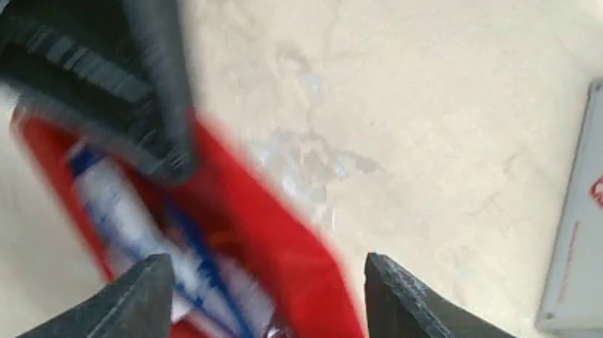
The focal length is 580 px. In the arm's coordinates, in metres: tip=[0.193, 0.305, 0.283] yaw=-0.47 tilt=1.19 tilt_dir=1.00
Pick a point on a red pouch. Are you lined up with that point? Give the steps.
Red pouch: at (230, 203)
Where the gripper would land if lowered straight down: (218, 305)
Gap right in the image ≈ -0.004 m
Gap up in the image ≈ 0.027 m
Image right, in the arm's axes = (cos(yaw), sin(yaw)) = (cos(-0.47), sin(-0.47)) = (0.892, -0.453)
Image up, in the arm's axes = (-sin(yaw), cos(yaw)) = (0.453, 0.892)
Move = gap right × image right + gap up × image up = -0.004 × (0.892, -0.453) + 0.027 × (0.453, 0.892) = (0.009, 0.026) m
Target = tip + move = (0.193, 0.305) + (0.009, 0.026) = (0.202, 0.331) m
Distance to move = √(0.009² + 0.026²) = 0.028 m
Lined up (within 0.02 m)? 0.028 ≥ 0.02, so no
